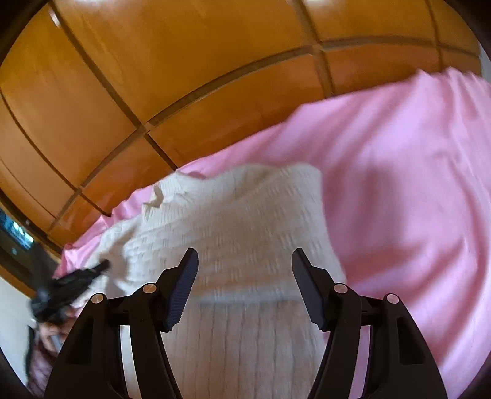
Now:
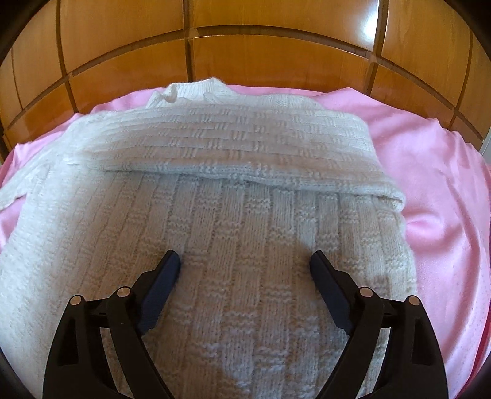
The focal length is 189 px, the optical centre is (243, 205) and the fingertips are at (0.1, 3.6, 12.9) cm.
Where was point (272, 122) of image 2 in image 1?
[228, 223]
